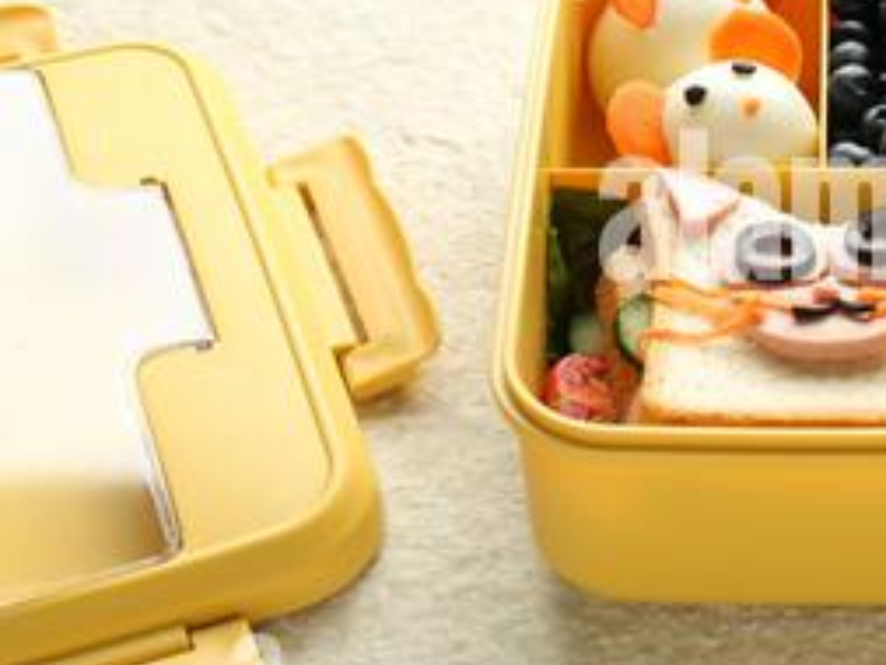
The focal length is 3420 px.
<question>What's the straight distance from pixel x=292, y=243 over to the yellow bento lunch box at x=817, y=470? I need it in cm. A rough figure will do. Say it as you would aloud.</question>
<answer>Twenty centimetres</answer>
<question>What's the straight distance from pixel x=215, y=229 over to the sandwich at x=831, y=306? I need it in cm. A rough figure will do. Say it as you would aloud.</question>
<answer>Eighteen centimetres</answer>
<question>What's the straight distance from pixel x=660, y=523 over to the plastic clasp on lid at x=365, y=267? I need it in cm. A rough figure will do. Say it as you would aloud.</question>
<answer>Fifteen centimetres</answer>
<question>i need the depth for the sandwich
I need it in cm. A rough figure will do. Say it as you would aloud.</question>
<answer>Eighty-four centimetres</answer>
